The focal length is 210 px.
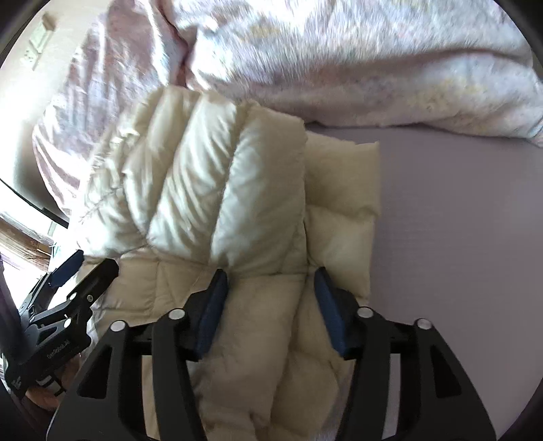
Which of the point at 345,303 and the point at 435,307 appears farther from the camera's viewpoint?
the point at 435,307

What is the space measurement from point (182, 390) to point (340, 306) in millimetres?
60

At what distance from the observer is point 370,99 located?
6.10 inches

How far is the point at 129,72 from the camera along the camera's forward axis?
0.160 meters

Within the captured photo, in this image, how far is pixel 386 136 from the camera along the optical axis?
6.31 inches

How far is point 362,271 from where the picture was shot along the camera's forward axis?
8.4cm

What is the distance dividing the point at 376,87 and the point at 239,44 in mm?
129

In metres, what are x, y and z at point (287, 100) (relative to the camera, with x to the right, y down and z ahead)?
(0.016, -0.110, 0.165)

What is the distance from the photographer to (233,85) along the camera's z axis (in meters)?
0.158

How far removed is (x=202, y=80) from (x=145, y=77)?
0.086 metres

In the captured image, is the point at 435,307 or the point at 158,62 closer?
the point at 435,307

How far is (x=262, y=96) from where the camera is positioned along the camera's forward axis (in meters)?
0.164

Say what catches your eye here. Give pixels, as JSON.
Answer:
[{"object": "purple bed sheet", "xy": [458, 237]}]

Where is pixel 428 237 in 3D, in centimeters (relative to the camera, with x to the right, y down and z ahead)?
(11.0, 1.0, 11.5)

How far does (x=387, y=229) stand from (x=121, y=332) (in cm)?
15.5

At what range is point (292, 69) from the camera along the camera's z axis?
0.453 ft

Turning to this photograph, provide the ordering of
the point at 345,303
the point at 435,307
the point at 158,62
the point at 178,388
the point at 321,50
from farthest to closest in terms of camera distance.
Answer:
the point at 158,62 → the point at 321,50 → the point at 435,307 → the point at 345,303 → the point at 178,388

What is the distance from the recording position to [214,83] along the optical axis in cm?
16.0
